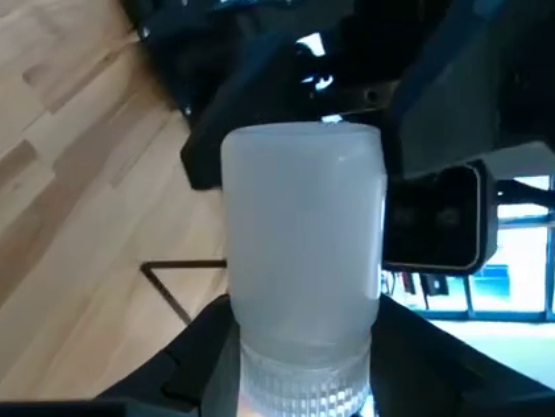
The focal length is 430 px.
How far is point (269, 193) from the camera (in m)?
0.085
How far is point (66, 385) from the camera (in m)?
0.417
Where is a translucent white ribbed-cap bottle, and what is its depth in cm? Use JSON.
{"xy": [302, 166], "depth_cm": 8.2}
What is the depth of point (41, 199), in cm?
40.2
